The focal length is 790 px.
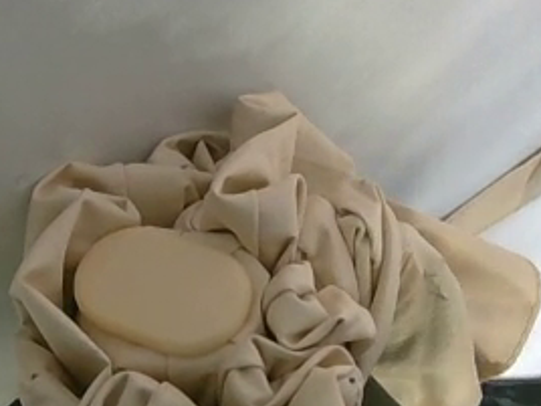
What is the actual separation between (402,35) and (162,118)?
5.4cm

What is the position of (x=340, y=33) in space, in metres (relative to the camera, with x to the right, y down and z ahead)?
(0.011, -0.028, 0.137)

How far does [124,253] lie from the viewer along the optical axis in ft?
0.34

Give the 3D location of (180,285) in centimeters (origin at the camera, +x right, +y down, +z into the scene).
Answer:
(-1.2, 1.1, 10.1)

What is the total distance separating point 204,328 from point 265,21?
5.0 centimetres

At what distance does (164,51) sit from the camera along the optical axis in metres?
0.11

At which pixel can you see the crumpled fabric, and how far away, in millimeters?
(233, 390), 94 millimeters

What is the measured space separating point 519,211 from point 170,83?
0.20 m

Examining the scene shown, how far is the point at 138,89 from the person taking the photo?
0.11m

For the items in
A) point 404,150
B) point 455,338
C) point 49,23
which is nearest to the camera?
point 49,23

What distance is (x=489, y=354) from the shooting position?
18.1 centimetres

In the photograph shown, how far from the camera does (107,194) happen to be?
0.361ft

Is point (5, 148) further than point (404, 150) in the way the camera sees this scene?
No

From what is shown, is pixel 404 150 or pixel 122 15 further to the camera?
pixel 404 150

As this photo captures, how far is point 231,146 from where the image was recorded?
5.04 inches

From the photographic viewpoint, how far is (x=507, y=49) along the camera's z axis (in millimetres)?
187

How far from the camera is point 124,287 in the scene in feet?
0.33

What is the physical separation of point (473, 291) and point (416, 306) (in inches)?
1.38
